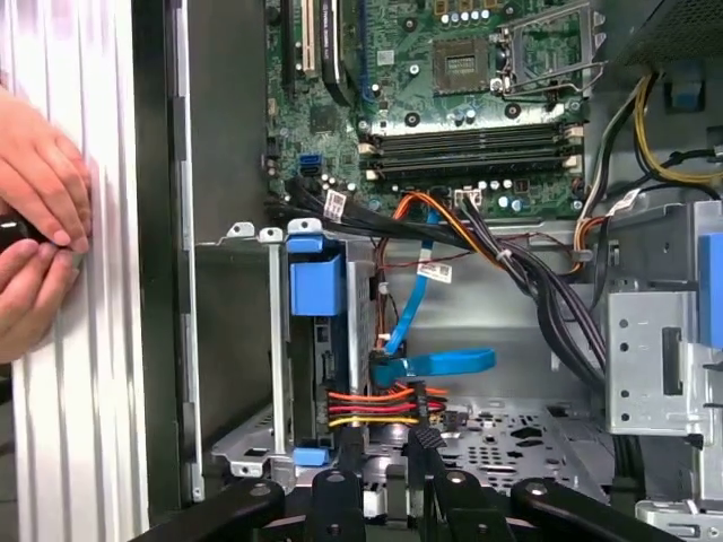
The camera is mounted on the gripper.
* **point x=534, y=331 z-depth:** 35.1 cm
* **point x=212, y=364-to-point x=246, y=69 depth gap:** 6.5 cm
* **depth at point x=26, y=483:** 45.3 cm
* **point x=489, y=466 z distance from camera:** 25.6 cm
